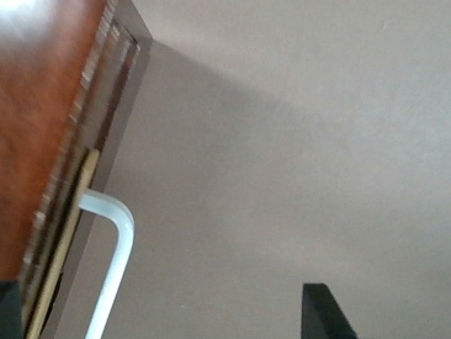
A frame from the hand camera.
How far do the arm's fingertips sit from the white handle at (95, 202)? A rough figure will do. Use a full sentence.
Right now, the white handle at (95, 202) is 3 inches from the gripper tips.
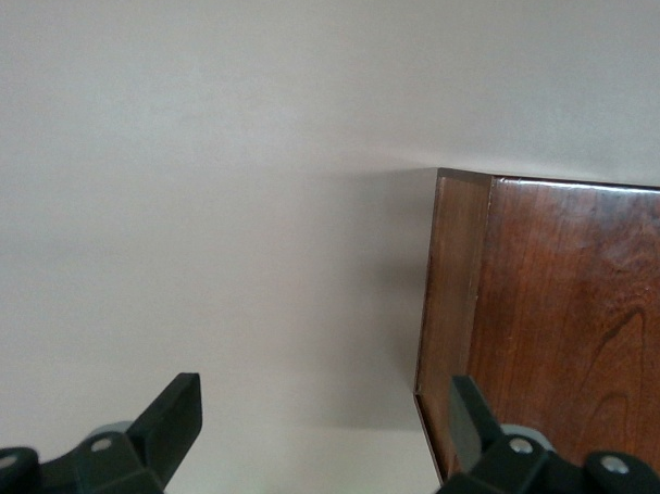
How far do the arm's fingertips sit from the wooden box at (561, 290)? A rough figure will do. Use a full sentence.
Right now, the wooden box at (561, 290) is 12 inches from the gripper tips.
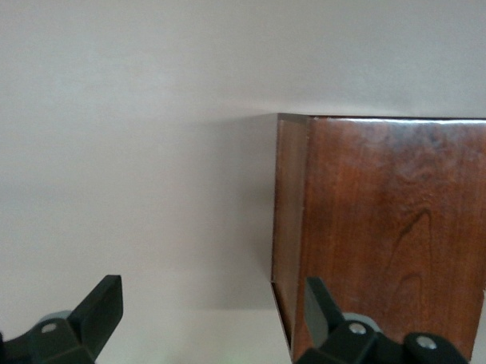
How far do the arm's fingertips sit from the wooden box at (380, 196)? A rough figure will do. Use a full sentence.
Right now, the wooden box at (380, 196) is 12 inches from the gripper tips.
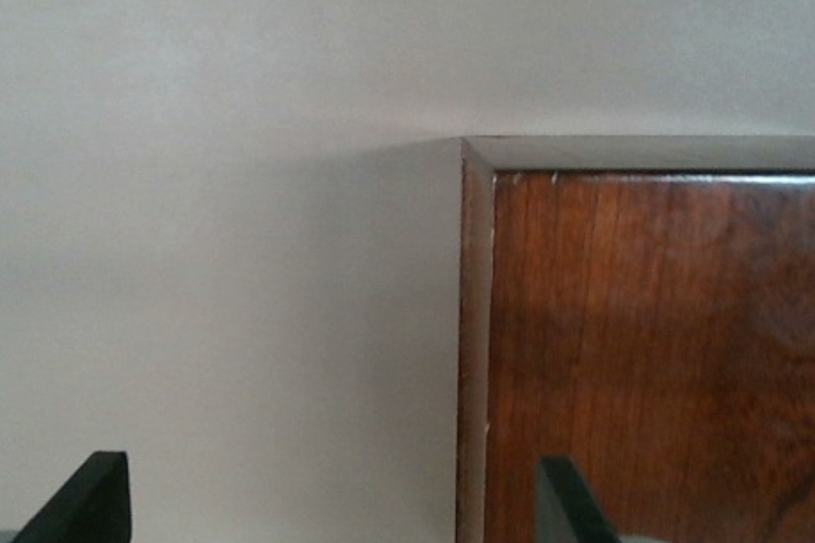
How far do the arm's fingertips sit from the wooden box at (700, 319)? A rough figure will do. Use a full sentence.
Right now, the wooden box at (700, 319) is 8 inches from the gripper tips.
